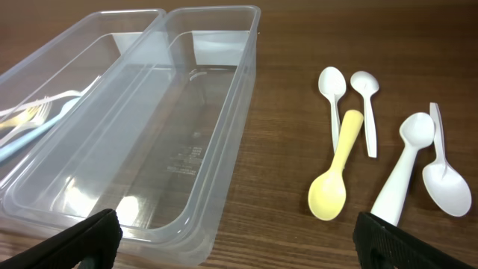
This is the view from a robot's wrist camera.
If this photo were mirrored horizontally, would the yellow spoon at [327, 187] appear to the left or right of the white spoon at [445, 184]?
Right
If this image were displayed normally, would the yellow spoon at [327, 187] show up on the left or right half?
Right
